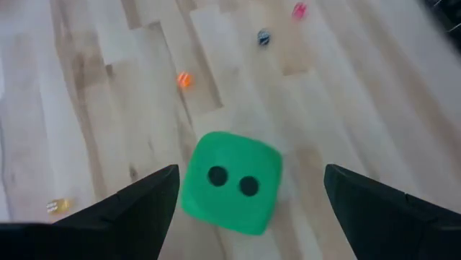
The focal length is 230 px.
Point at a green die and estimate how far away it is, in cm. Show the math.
Pixel: (234, 169)
Edge pixels: (188, 169), (276, 194)
Span in the image = √((276 − 188)² + (194 − 169)²) = 91 px
Physical span ≈ 7.6 cm
Distance = focal length × physical span ÷ span in the image = 230 × 7.6 ÷ 91 = 19.2 cm
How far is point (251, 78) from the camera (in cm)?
30.4
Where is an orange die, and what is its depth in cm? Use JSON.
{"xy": [184, 76], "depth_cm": 30.0}
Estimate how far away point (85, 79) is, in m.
0.308
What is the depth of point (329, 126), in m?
0.286
